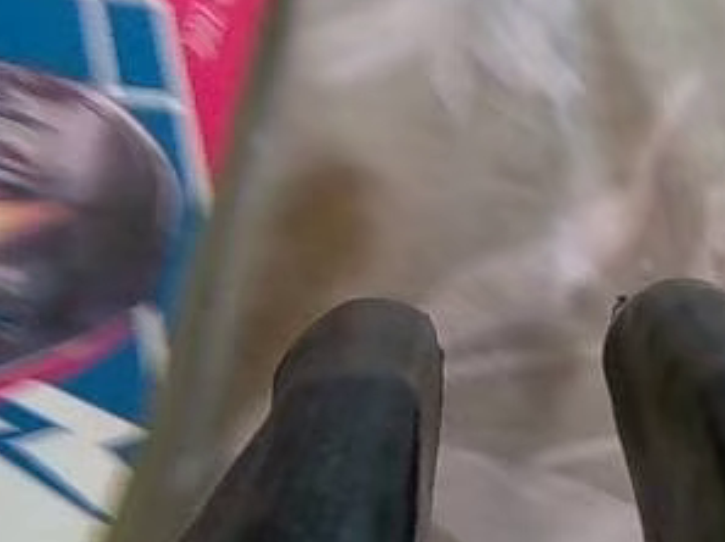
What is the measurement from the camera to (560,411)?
14.2 centimetres

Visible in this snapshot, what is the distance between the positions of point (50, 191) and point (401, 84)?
0.06 metres

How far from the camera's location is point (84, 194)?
6.00 inches

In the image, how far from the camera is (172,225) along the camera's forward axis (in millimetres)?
151

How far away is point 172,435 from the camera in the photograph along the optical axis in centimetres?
14.0

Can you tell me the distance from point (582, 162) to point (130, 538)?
90 millimetres

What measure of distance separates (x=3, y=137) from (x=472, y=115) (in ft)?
0.23

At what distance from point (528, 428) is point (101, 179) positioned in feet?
0.24

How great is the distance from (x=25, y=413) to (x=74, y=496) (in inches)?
0.52

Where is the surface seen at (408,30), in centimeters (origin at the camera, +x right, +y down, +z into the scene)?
(0.8, -4.0, 17.1)

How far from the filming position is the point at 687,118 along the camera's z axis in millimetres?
164

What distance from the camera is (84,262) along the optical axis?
14.7cm

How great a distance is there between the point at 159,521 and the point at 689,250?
9.0 cm

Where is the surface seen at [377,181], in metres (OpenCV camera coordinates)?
(0.002, -0.014, 0.158)

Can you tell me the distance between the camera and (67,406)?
0.14 metres

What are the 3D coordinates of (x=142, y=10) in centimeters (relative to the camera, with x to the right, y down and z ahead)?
(-3.5, -4.1, 16.9)

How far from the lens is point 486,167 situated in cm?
16.0

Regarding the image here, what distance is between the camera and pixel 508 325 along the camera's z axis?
148 millimetres
